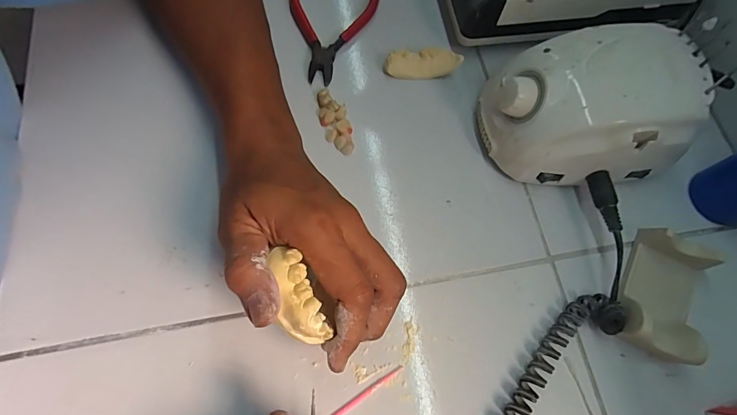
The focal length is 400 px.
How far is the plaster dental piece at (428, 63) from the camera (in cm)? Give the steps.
Edge pixels: (383, 67), (463, 60)
True size ≈ 7.2 cm
Size in the image = √((463 − 383)² + (67 − 60)²) = 80 px
Distance = focal length × true size / size in the image = 400 × 7.2 / 80 = 36.0 cm
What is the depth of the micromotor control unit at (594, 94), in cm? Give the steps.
Edge pixels: (476, 118), (714, 94)
True size ≈ 18.5 cm
Size in the image = √((714 − 476)² + (118 − 94)²) = 239 px
Distance = focal length × true size / size in the image = 400 × 18.5 / 239 = 31.0 cm
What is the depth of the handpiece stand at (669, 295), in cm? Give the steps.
Edge pixels: (677, 236), (657, 357)
True size ≈ 8.8 cm
Size in the image = √((677 − 657)² + (357 − 236)²) = 123 px
Distance = focal length × true size / size in the image = 400 × 8.8 / 123 = 28.6 cm
